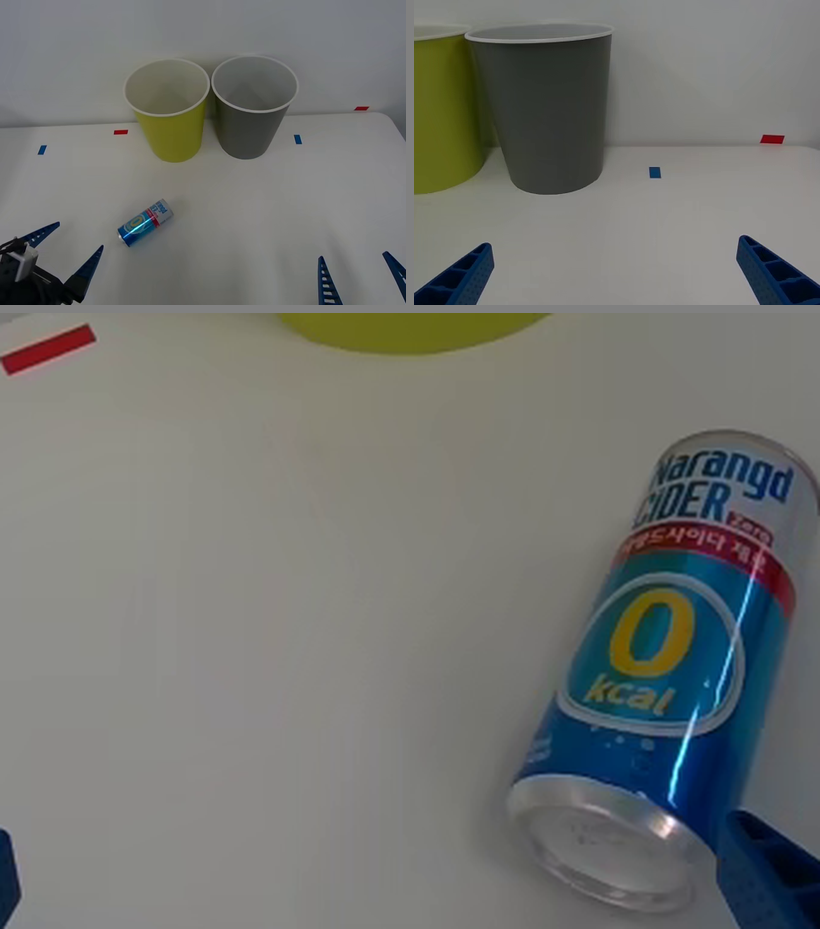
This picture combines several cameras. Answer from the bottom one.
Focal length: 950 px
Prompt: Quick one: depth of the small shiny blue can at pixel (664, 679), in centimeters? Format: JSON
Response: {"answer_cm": 22.8}

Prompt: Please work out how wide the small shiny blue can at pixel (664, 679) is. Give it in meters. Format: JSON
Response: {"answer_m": 0.048}

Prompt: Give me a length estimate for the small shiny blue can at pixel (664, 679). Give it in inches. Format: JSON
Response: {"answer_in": 5.6}

